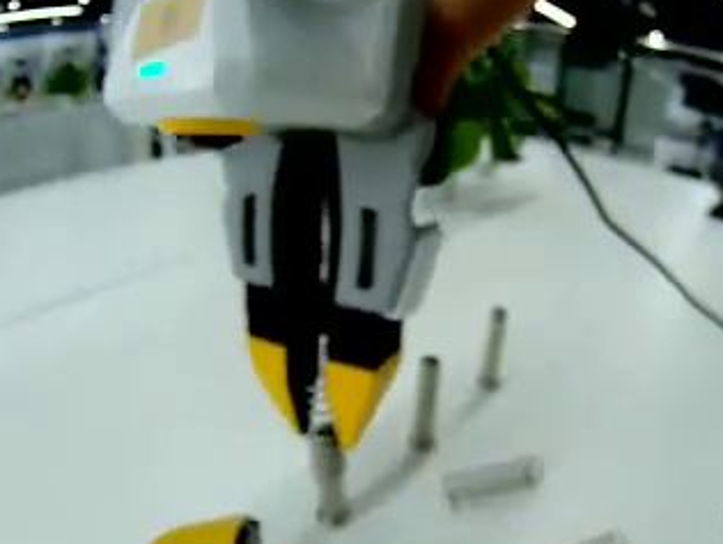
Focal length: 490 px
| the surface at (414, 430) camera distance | 27 cm. |
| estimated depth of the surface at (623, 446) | 26 cm. |
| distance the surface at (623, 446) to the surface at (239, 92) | 29 cm. |
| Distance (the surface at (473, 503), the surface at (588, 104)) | 547 cm. |
